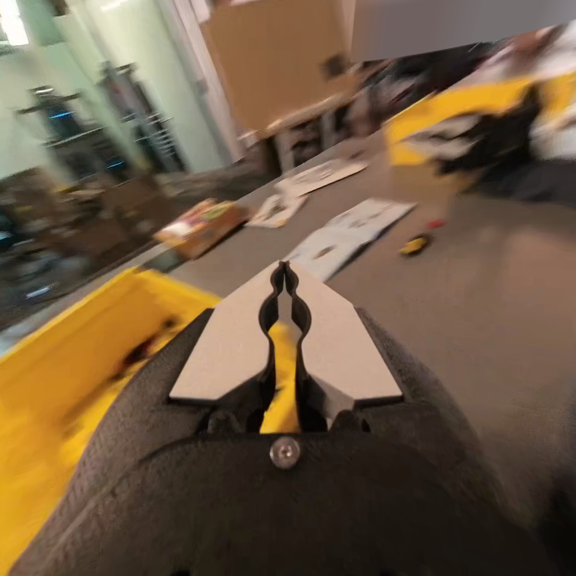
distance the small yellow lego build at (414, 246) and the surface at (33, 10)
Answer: 601.6 cm.
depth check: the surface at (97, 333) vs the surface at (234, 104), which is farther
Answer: The surface at (234, 104).
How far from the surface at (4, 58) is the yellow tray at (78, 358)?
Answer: 617.4 cm.
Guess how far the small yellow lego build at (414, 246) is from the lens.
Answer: 35.9 cm.
